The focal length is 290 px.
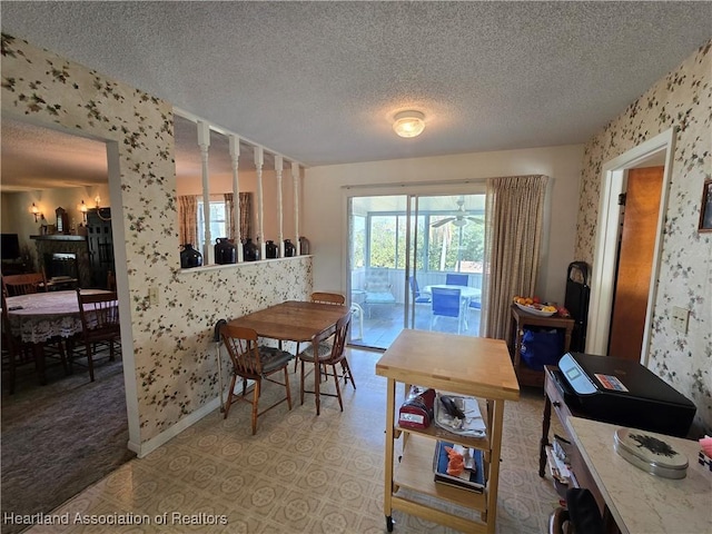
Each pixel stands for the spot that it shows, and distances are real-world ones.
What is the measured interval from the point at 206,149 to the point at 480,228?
292 cm

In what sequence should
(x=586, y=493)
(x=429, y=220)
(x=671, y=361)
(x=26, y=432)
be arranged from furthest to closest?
(x=429, y=220), (x=26, y=432), (x=671, y=361), (x=586, y=493)

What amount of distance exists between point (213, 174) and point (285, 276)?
89.5 inches

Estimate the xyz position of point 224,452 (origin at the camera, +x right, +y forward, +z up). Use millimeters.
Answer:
(-936, 2080, -1315)

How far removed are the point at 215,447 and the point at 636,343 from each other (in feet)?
11.2

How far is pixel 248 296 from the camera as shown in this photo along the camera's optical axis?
2.92 metres

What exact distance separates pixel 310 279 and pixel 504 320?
2.49 metres

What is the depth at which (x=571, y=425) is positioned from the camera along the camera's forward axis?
1.20 metres

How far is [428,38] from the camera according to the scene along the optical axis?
1.40 m

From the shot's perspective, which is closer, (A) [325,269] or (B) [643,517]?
(B) [643,517]

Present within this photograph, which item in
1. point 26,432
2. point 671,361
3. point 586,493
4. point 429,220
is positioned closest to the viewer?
point 586,493

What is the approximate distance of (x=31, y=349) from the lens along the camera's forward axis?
10.5 ft

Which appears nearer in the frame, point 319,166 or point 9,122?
point 9,122

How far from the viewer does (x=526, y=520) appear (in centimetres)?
158

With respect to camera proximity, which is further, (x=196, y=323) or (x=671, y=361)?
(x=196, y=323)

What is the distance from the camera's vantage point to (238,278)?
2787mm

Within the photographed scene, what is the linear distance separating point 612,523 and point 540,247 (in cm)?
260

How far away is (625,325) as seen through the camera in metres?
2.42

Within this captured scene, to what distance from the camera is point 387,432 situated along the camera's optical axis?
148 centimetres

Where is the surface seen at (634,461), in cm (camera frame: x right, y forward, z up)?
(93, 98, -65)

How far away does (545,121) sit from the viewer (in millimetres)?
2385

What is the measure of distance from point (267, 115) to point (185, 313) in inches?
66.2

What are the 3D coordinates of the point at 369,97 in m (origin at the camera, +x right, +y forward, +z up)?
(0.09, 1.99, 1.15)
